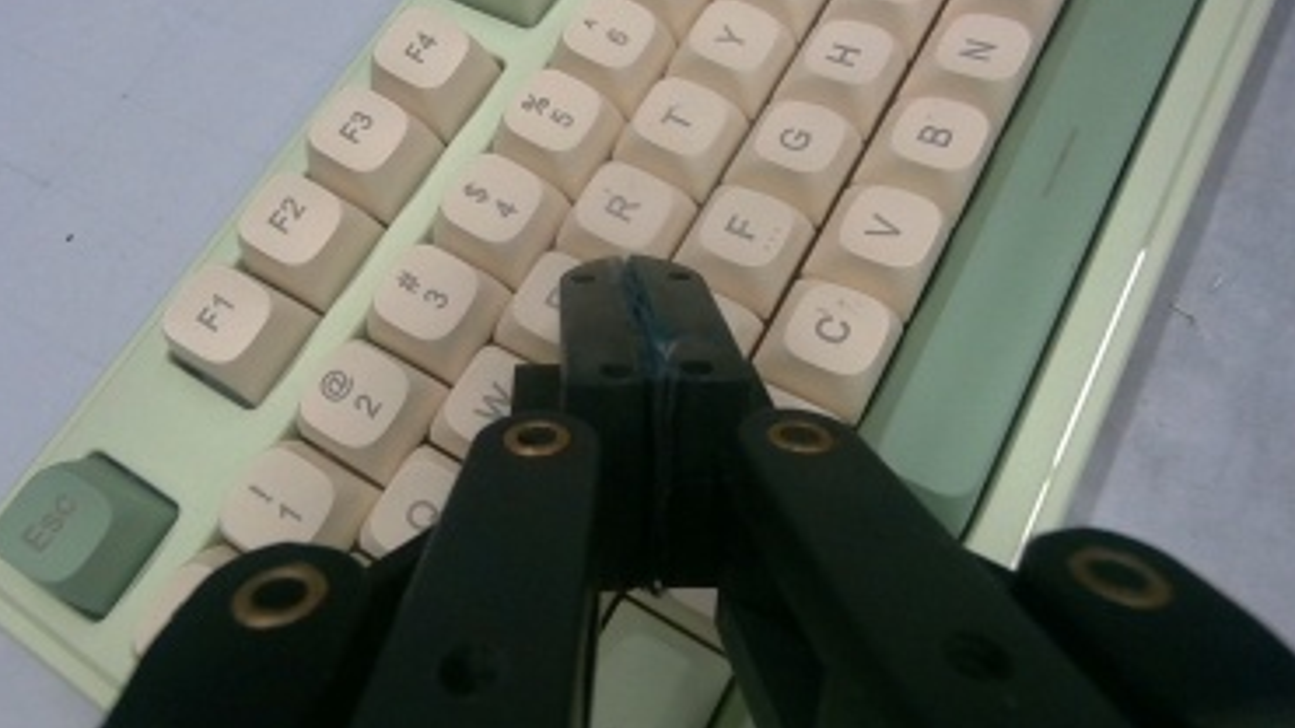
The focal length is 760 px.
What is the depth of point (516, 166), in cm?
12.3
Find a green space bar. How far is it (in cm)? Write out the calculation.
Position in the image: (943, 414)
Endpoints: (973, 194), (1088, 245)
Apparent size = sqrt((1088 - 973)^2 + (245 - 194)^2) = 126 px
Actual size: about 1.8 cm
Depth = focal length * actual size / apparent size = 760 * 1.8 / 126 = 10.9 cm
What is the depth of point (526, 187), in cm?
12.2
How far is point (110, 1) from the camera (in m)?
0.21
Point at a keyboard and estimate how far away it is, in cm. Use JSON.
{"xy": [897, 134], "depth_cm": 12.0}
